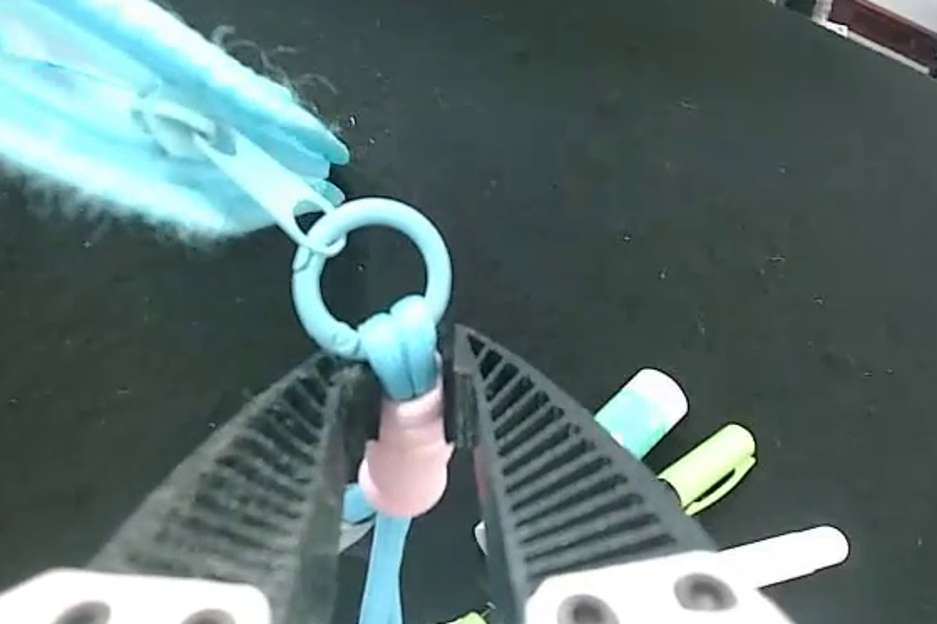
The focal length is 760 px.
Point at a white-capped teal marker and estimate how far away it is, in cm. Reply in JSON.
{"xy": [640, 407], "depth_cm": 23.7}
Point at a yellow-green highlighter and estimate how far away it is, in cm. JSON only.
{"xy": [708, 465], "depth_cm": 24.0}
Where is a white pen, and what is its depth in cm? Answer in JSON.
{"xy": [780, 556], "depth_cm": 23.2}
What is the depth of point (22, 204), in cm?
25.3
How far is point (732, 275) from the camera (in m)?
0.283
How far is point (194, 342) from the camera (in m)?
0.240
